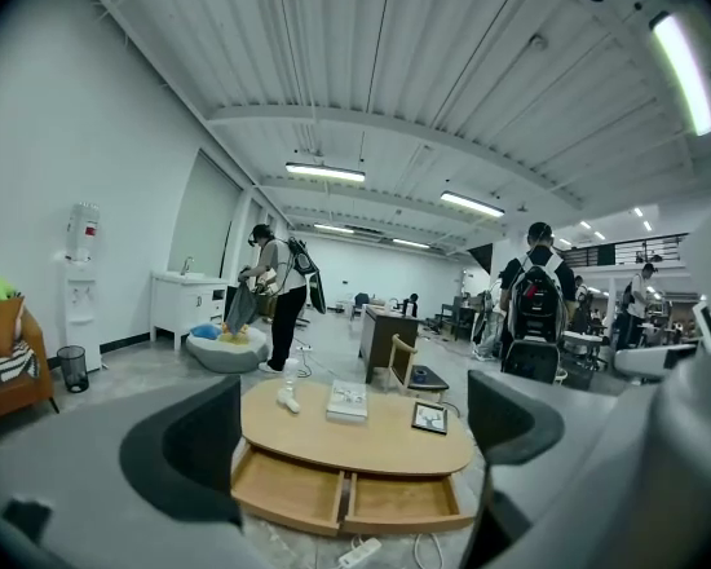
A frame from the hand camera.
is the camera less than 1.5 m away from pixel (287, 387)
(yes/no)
yes
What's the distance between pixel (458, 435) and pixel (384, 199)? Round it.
Roughly 3.86 m.
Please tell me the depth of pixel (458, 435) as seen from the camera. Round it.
0.66 m or so.
